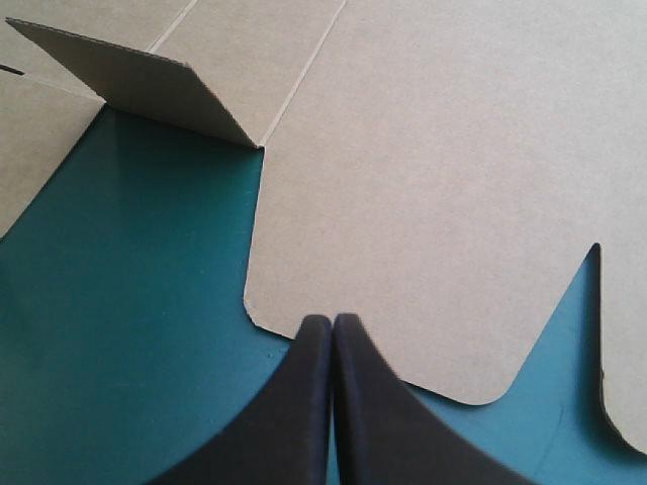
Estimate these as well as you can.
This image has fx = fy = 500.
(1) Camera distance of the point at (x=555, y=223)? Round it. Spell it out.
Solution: twenty-seven centimetres
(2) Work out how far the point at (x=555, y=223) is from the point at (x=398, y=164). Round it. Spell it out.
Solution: nine centimetres
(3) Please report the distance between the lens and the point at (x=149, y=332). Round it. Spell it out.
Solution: twenty-three centimetres
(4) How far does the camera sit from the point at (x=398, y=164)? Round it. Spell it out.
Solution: twenty-eight centimetres
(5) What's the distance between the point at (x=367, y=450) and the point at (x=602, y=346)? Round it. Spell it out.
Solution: twenty-one centimetres
